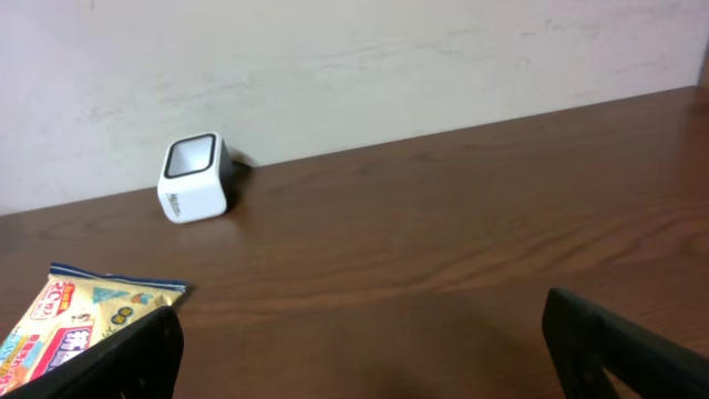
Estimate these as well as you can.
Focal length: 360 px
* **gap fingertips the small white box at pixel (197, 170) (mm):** 442
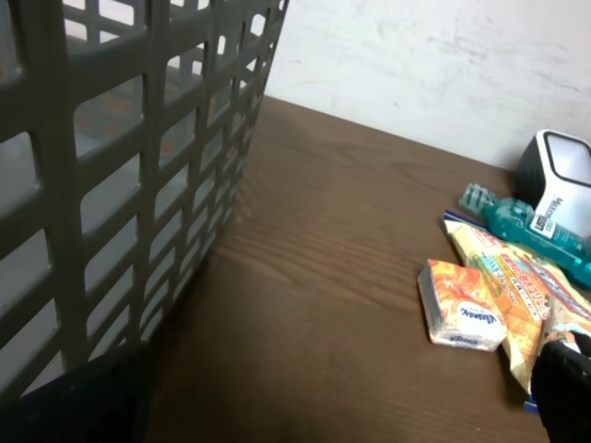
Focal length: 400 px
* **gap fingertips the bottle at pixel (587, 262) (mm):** 401
